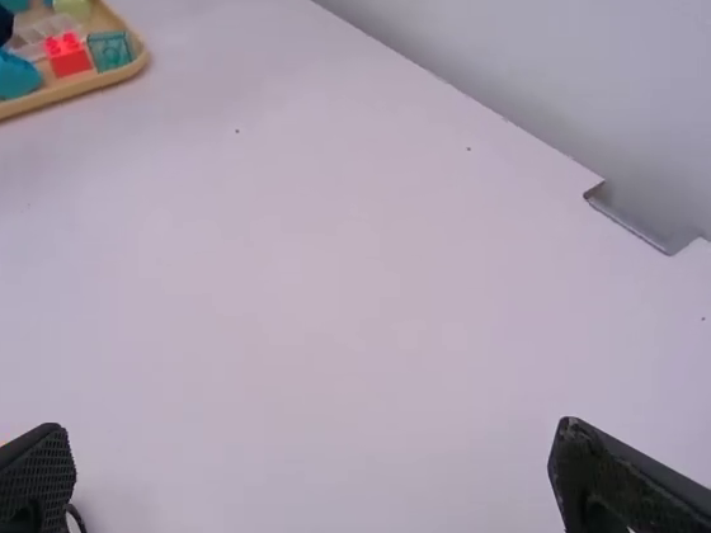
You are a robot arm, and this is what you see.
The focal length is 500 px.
1. Tell me how much farther the gripper must advance to line up with the toy at pixel (111, 51). I need it in meters. Reply in plain English.
The along-axis distance from the fingertips to the toy at pixel (111, 51) works out to 0.395 m.
2. For the fingers to point straight at the toy at pixel (111, 51), how much horizontal and vertical travel is needed? I need it in meters. Reply in plain English.
To face the toy at pixel (111, 51) head-on, the hand should translate 0.171 m to the left and 0.053 m up.
